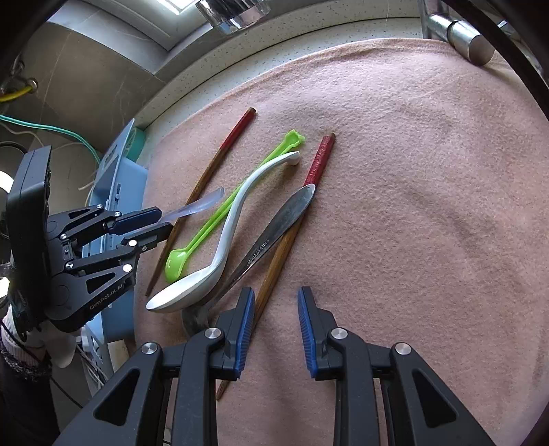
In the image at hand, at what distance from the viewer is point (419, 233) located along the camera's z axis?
0.093m

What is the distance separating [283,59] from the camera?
0.734 ft

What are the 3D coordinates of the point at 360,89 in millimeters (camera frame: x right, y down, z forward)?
(63, -111, 119)

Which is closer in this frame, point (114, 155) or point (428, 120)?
point (428, 120)

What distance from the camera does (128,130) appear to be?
224 millimetres

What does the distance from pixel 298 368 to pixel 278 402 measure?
0.034 meters

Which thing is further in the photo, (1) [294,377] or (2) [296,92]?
(2) [296,92]

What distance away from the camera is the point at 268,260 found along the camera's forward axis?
0.445ft

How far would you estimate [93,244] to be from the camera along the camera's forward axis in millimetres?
289

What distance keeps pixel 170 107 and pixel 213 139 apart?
30.8 centimetres

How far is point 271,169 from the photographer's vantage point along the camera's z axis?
0.440 feet

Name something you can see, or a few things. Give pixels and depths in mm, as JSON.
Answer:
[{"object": "metal spoon", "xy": [274, 233], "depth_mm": 129}, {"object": "pink cloth", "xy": [411, 171], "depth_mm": 98}]

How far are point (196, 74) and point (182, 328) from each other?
1.345ft

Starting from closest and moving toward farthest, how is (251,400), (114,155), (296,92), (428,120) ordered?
(428,120), (251,400), (296,92), (114,155)

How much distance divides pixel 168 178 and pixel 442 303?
0.264m

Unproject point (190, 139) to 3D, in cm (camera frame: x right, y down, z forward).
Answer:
(-9.6, -11.2, 20.7)

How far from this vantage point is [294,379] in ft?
0.371

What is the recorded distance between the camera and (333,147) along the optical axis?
4.98 inches
